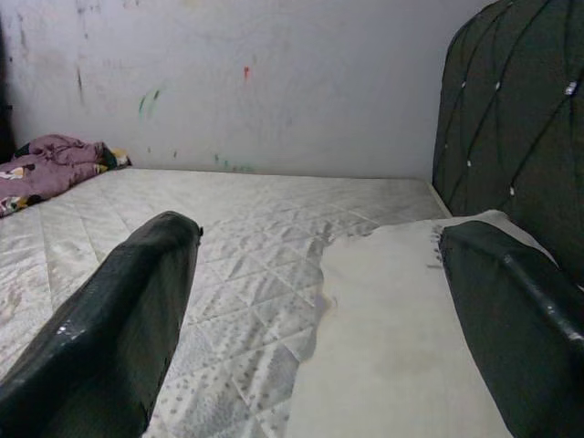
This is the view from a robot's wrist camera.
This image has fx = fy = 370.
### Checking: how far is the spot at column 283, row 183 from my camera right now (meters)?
1.356 m.

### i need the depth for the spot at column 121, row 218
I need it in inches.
41.3 in.

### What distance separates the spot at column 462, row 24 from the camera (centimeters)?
118.0 cm.

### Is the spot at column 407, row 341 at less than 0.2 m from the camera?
No.

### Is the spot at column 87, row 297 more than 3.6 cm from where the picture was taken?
Yes.

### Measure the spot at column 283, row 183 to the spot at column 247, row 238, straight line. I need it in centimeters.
48.0 cm.

